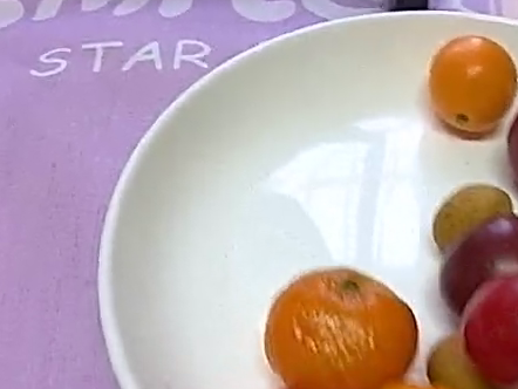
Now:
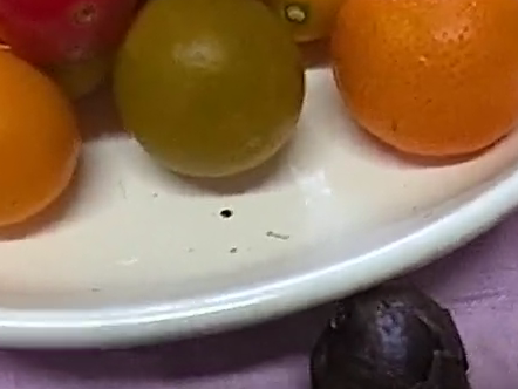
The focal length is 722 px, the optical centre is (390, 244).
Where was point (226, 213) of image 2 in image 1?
out of view
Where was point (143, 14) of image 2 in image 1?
out of view
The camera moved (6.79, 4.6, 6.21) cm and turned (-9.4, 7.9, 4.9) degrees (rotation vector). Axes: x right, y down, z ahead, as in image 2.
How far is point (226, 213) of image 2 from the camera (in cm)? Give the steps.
Same point in image 1: out of view, so can't triangulate
Depth ≈ 14.7 cm
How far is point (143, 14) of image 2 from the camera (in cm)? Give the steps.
Same point in image 1: out of view, so can't triangulate
Depth ≈ 12.7 cm
